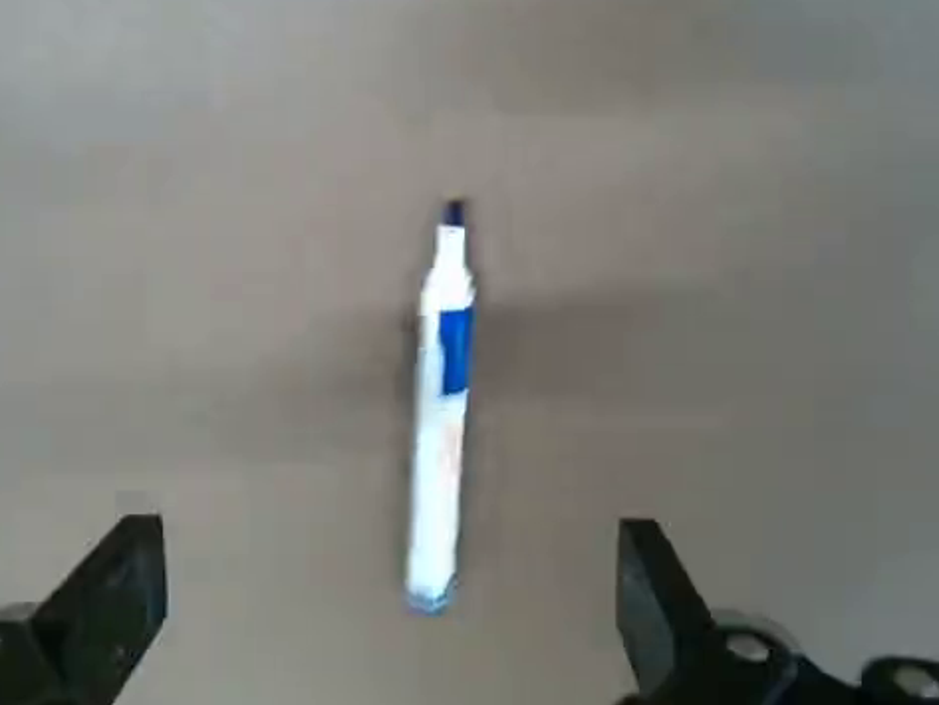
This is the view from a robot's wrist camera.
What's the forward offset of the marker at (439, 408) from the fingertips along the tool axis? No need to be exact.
8 centimetres.
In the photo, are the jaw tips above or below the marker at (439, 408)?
Below.
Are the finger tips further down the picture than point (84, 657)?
No.
